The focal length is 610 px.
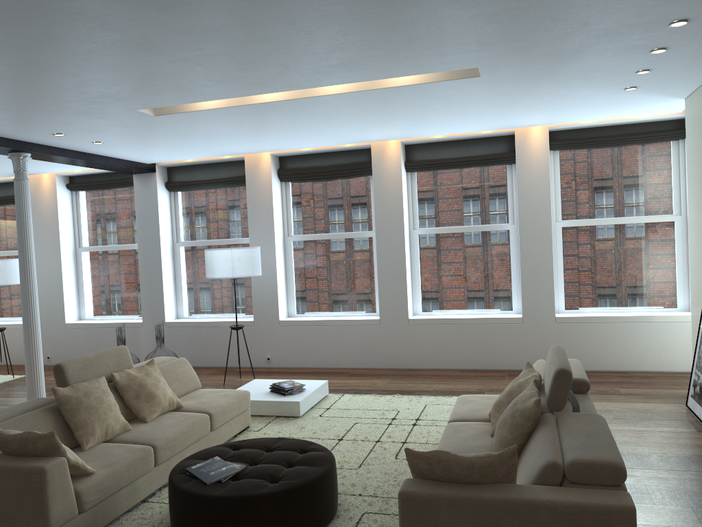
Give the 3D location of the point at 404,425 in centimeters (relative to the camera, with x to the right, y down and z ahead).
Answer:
(49, 149, 557)

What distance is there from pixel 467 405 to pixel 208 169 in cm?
577

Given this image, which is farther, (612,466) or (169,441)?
(169,441)

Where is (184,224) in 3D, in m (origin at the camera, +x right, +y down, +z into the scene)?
(-2.54, -0.60, 9.30)

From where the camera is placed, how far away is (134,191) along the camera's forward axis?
9.08 metres

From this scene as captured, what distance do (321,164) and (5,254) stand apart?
5.78 meters

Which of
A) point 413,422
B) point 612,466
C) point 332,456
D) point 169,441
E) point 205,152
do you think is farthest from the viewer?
point 205,152

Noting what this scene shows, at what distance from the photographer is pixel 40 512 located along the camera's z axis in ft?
10.9

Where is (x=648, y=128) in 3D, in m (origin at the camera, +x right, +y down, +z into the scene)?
(3.61, -1.64, 7.39)

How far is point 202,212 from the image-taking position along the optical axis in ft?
30.2

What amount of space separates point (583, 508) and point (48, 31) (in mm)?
3652

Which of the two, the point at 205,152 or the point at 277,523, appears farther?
the point at 205,152

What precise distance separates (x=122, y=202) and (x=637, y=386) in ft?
25.3

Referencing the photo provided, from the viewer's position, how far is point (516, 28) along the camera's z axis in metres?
3.77

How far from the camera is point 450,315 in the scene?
8091 mm

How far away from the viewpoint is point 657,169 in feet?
24.5

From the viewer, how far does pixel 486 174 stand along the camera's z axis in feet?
26.3

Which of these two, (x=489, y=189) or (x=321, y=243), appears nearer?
(x=489, y=189)

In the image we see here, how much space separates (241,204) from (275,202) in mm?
728

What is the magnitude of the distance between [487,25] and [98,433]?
3757mm

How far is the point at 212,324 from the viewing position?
8834 mm

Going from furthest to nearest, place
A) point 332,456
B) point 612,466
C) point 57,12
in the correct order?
point 332,456 > point 57,12 > point 612,466

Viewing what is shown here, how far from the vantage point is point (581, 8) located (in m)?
3.49
